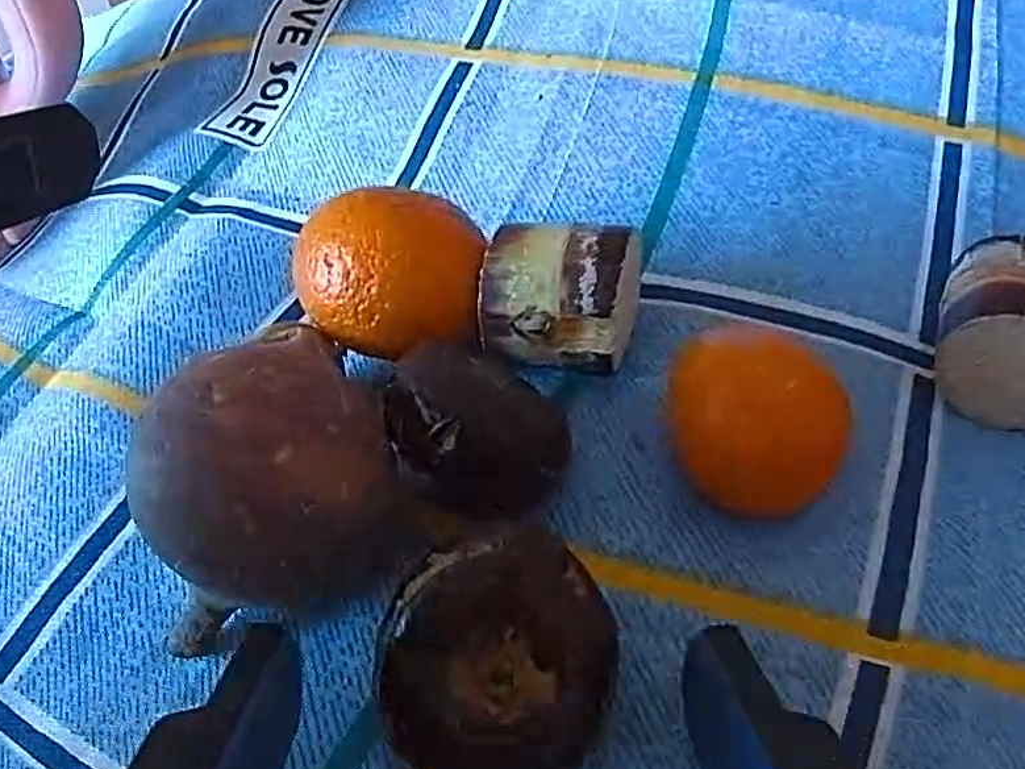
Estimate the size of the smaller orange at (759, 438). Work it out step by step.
Physical span ≈ 3.6 cm
Endpoints: (759, 325), (759, 520)
Apparent span = 520 - 325 = 195 px
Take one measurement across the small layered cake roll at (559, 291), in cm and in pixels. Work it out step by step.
Physical span ≈ 3.0 cm
Endpoints: (554, 367), (564, 225)
Apparent span = √((564 - 554)² + (367 - 225)²) = 142 px
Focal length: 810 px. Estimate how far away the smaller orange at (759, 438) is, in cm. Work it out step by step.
Depth = focal length · physical span / apparent span = 810 · 3.6 / 195 = 15.0 cm
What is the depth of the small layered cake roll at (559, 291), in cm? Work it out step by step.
Depth = focal length · physical span / apparent span = 810 · 3.0 / 142 = 17.1 cm
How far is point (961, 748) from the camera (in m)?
0.11
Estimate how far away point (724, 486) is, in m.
0.14
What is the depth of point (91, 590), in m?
0.16
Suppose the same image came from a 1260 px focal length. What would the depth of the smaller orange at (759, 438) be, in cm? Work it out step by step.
Depth = focal length · physical span / apparent span = 1260 · 3.6 / 195 = 23.3 cm
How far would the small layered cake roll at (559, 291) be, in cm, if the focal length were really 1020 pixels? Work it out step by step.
Depth = focal length · physical span / apparent span = 1020 · 3.0 / 142 = 21.5 cm
